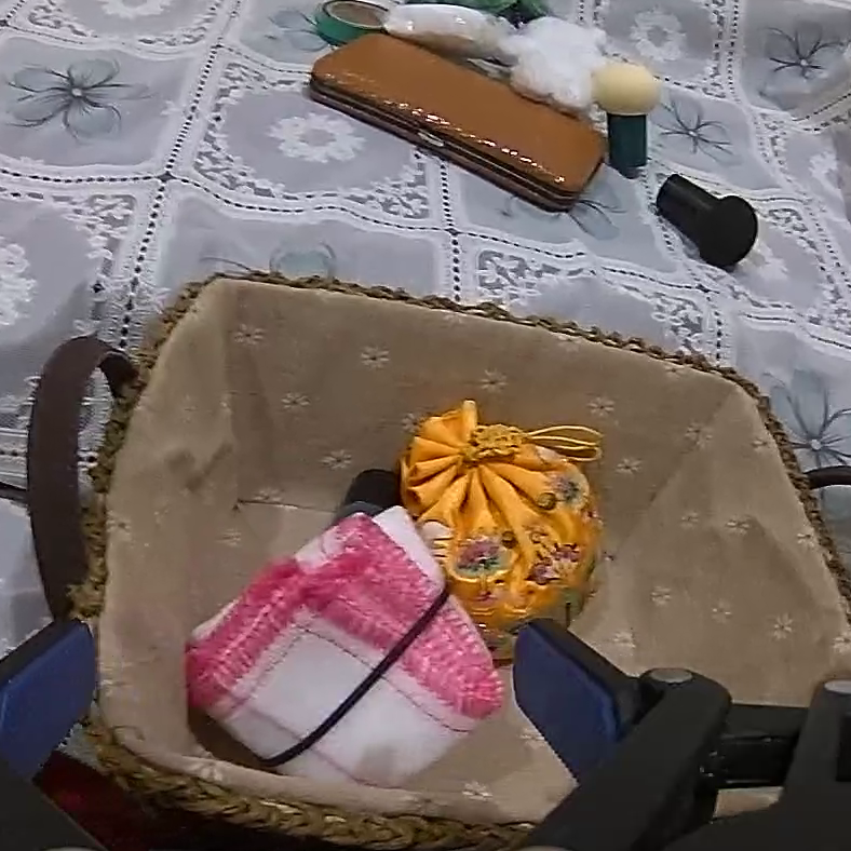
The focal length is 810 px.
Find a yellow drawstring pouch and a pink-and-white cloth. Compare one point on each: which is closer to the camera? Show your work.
Yellow drawstring pouch: at (509, 518), depth: about 26.7 cm
Pink-and-white cloth: at (347, 659), depth: about 21.5 cm
Comparison: 21.5 < 26.7
Closer: pink-and-white cloth
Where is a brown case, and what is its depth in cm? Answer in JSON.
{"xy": [460, 119], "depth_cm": 36.7}
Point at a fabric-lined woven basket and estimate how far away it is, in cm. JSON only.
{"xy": [681, 432], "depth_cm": 29.9}
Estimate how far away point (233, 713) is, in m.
0.213
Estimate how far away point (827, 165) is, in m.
0.467
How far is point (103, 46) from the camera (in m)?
0.381
